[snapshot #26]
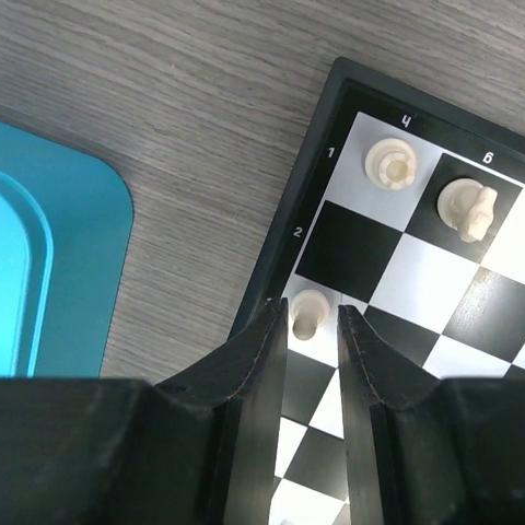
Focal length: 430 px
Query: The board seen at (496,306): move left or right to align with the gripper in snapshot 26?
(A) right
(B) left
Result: (B) left
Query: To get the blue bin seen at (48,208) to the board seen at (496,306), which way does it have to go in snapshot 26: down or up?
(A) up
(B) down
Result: (B) down
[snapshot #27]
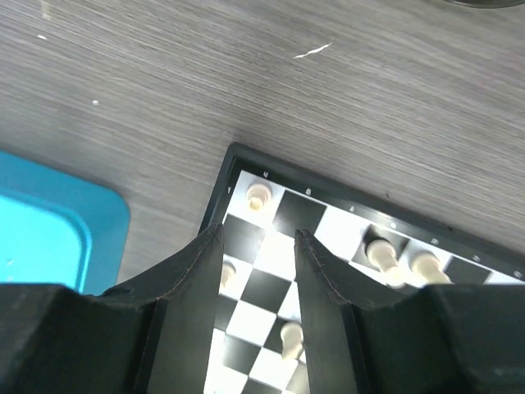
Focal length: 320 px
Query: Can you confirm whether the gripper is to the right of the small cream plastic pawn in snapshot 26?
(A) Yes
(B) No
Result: (B) No
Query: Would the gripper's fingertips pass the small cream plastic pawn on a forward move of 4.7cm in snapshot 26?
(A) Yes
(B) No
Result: (A) Yes
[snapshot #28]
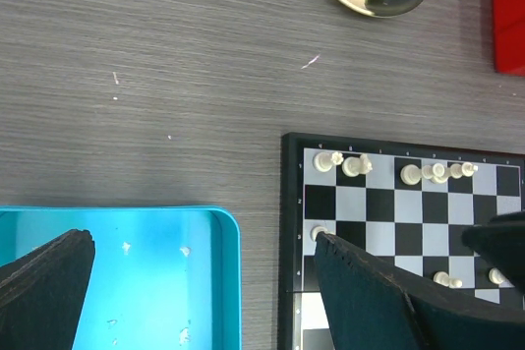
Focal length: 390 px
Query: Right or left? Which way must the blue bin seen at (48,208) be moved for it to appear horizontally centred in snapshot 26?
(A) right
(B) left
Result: (A) right
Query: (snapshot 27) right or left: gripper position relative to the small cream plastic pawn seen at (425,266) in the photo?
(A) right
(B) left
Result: (B) left
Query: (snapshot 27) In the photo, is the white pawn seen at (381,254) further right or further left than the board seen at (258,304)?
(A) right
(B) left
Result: (A) right
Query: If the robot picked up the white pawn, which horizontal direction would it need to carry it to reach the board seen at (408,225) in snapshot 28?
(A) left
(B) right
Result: (B) right
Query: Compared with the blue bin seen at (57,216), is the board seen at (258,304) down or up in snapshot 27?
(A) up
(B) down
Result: (B) down
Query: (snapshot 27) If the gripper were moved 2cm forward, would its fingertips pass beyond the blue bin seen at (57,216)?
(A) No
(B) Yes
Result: (A) No
